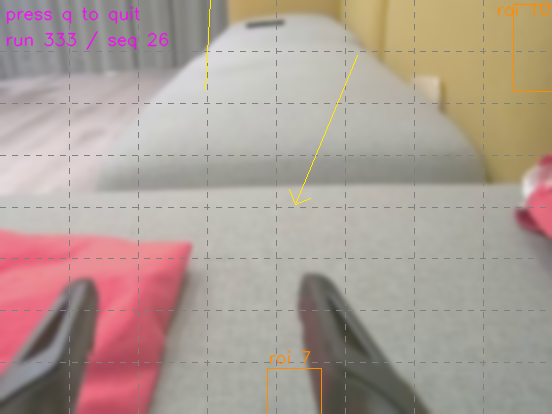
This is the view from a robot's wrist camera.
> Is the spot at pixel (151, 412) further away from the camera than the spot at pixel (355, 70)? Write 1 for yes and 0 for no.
0
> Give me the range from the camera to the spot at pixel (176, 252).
30.1 centimeters.
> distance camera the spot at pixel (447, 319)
28.1 centimeters.
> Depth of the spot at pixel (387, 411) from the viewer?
7.3 centimeters.
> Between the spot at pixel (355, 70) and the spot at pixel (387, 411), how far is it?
108.1 centimeters.
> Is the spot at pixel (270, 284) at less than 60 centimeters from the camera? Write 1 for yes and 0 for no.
1
